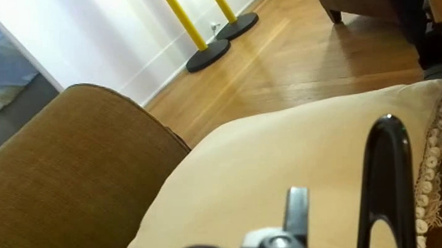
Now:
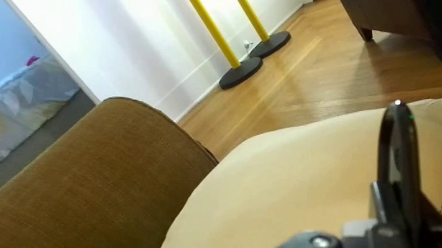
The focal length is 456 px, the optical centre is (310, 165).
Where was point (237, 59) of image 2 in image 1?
[204, 42]
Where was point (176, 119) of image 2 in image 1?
[143, 104]
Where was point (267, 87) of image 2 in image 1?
[236, 70]
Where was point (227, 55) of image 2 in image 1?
[194, 37]
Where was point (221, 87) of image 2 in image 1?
[188, 70]
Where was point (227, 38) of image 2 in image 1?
[193, 20]
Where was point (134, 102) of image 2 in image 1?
[101, 89]
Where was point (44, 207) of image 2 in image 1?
[10, 199]
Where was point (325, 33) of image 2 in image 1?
[293, 14]
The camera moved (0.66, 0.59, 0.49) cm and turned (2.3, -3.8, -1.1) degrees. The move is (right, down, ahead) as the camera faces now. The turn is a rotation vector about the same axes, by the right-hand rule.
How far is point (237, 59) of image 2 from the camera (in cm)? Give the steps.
In image 1: (204, 42)
Lens distortion: small
Without the rotation = (204, 42) rotated by (-2.3, 3.8, 1.1) degrees = (238, 61)
Disparity in y = 61 − 59 = 2 px, too small to triangulate
Estimated depth ≈ 331.2 cm
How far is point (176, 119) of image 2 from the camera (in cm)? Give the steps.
In image 1: (143, 104)
Lens distortion: small
Without the rotation = (143, 104) rotated by (-2.3, 3.8, 1.1) degrees = (178, 121)
Disparity in x = 178 − 176 = 2 px, too small to triangulate
Estimated depth ≈ 303.7 cm
